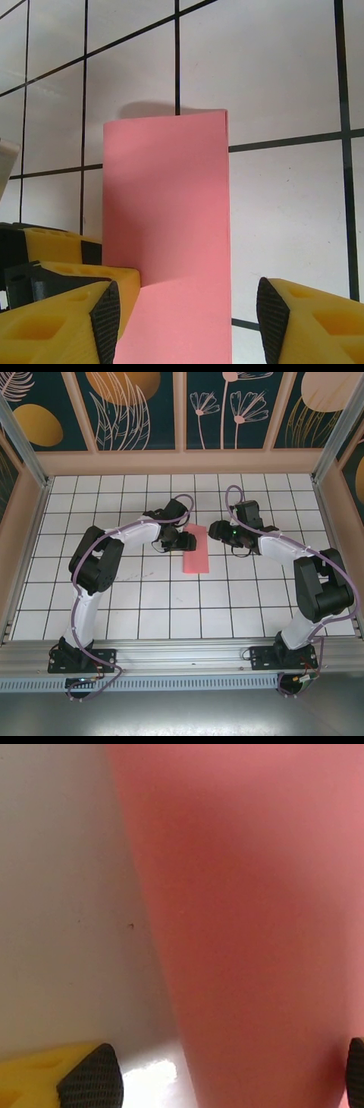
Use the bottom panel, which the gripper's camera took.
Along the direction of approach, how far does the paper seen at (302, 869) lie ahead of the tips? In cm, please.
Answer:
2.0 cm or so.
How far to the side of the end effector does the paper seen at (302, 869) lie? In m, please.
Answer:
It's 0.016 m right.
